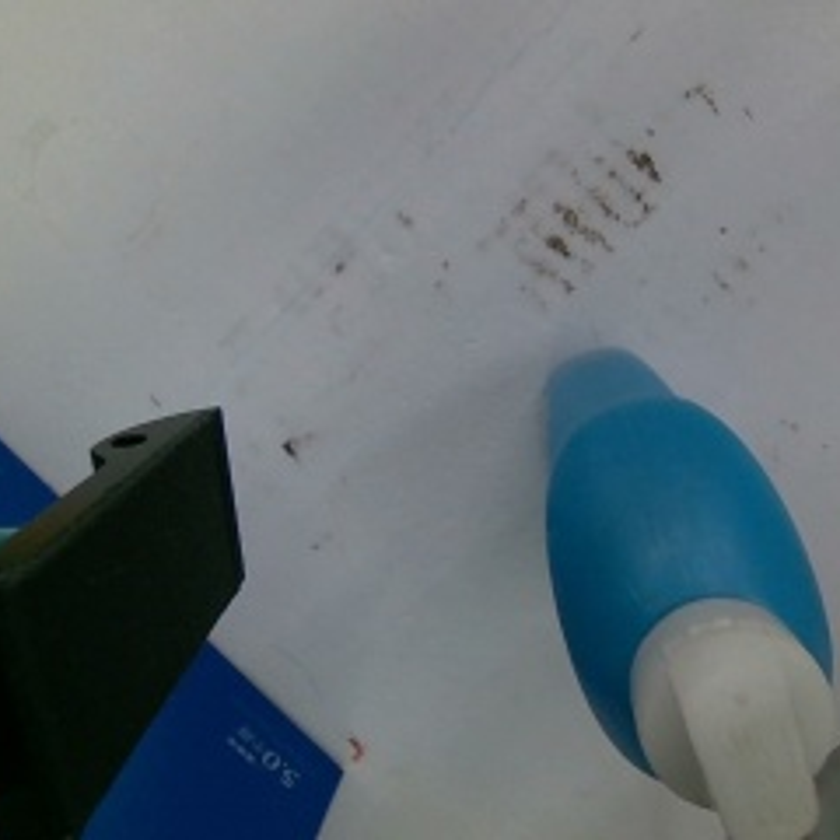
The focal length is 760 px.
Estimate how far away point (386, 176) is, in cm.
29.3
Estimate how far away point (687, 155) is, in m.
0.291
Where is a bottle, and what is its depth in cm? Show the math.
Location: (684, 586)
Endpoints: (563, 632), (806, 562)
Apparent size = sqrt((806 - 563)^2 + (632 - 562)^2) = 253 px
True size ≈ 4.9 cm
Depth = focal length * true size / apparent size = 760 * 4.9 / 253 = 14.7 cm
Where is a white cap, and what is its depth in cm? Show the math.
Location: (733, 691)
Endpoints: (638, 719), (834, 719)
Apparent size = 834 - 638 = 196 px
True size ≈ 3.1 cm
Depth = focal length * true size / apparent size = 760 * 3.1 / 196 = 12.0 cm
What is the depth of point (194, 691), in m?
0.294
